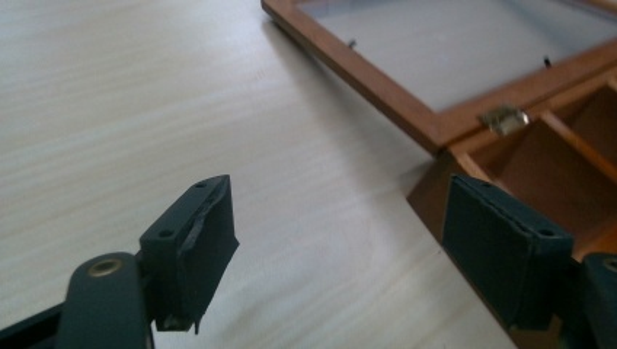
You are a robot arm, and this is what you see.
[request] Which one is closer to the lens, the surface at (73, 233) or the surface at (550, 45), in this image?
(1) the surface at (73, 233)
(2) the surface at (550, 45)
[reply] 1
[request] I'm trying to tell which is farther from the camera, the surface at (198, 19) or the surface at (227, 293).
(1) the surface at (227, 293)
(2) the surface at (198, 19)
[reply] 2
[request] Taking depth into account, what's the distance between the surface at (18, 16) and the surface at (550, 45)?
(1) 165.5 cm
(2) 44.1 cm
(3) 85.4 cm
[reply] 2
